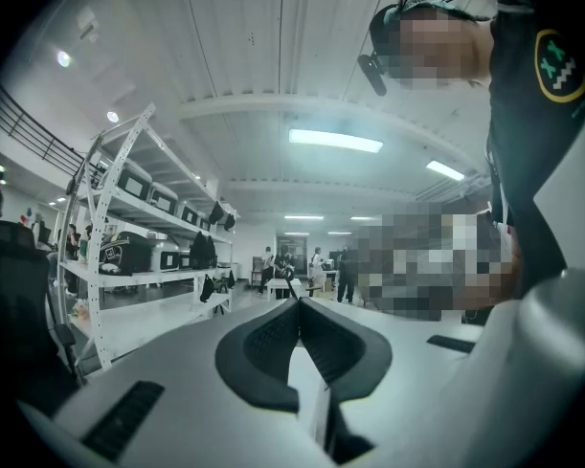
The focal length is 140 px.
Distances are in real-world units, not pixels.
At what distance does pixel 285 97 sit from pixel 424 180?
3.389 meters

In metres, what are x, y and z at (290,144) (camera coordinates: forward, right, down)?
(1.996, -0.032, -1.383)

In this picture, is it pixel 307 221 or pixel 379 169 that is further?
pixel 307 221

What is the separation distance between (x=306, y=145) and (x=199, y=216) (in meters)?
1.822

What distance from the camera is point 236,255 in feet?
17.157

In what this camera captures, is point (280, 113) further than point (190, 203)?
Yes

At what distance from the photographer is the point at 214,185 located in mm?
2411

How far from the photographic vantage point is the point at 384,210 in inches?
160.79

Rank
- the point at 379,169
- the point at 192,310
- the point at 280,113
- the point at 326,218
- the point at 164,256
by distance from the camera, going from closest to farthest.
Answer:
the point at 164,256, the point at 192,310, the point at 280,113, the point at 379,169, the point at 326,218

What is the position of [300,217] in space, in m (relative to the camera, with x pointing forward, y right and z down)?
(5.007, 0.267, -0.570)

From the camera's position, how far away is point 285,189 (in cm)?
319.8

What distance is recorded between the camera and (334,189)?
10.465ft

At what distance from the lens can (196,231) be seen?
1231 mm

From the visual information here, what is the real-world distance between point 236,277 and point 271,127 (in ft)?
16.546

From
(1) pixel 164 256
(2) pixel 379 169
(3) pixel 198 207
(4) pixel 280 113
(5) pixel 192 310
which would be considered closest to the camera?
(1) pixel 164 256

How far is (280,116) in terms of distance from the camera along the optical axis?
149.2 cm

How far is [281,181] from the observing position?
3.114m

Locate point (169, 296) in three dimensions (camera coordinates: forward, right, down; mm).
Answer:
(2521, -2716, 1401)

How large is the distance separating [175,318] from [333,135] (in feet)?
7.847

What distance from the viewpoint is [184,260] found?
1255 mm

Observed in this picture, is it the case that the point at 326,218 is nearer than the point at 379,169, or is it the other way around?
the point at 379,169

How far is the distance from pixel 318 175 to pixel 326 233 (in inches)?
105.06

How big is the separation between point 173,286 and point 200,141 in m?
3.681
